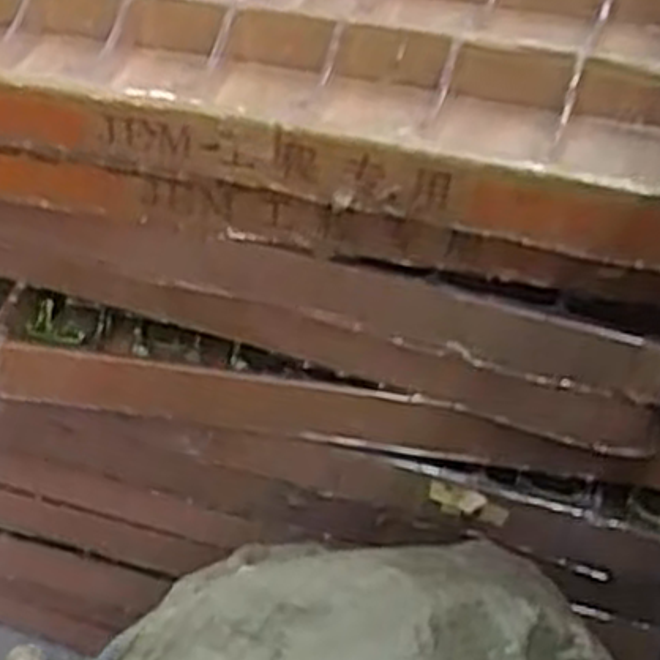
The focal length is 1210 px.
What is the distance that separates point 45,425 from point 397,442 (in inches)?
11.78

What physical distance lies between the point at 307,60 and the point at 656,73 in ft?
0.77

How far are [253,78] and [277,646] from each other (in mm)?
412

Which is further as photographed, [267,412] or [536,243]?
[267,412]

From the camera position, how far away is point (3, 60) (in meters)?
0.81

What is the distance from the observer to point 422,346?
0.83 metres

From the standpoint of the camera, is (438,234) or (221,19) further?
(221,19)

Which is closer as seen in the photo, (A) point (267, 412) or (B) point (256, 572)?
(B) point (256, 572)

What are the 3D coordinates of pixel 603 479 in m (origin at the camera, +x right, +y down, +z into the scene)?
(0.194, 0.108, 0.892)

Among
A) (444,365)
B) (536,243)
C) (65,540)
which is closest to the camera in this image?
(536,243)

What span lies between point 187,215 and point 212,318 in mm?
93

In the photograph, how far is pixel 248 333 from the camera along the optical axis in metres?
0.90

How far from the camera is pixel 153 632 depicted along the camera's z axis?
780 millimetres

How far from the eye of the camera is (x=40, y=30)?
945 millimetres

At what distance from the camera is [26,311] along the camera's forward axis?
96.4 cm

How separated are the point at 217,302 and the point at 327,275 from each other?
0.09 meters

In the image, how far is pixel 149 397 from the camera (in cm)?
91.0

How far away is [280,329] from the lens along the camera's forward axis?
88.1 centimetres

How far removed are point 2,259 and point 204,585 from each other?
1.020 ft

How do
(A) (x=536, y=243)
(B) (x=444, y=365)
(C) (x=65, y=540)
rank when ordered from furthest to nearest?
1. (C) (x=65, y=540)
2. (B) (x=444, y=365)
3. (A) (x=536, y=243)

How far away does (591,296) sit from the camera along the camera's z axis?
0.80m

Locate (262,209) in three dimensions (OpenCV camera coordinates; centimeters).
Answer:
(-4.5, -7.9, 80.7)

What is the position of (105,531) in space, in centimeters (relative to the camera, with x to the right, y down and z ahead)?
(-19.9, 17.8, 104.7)
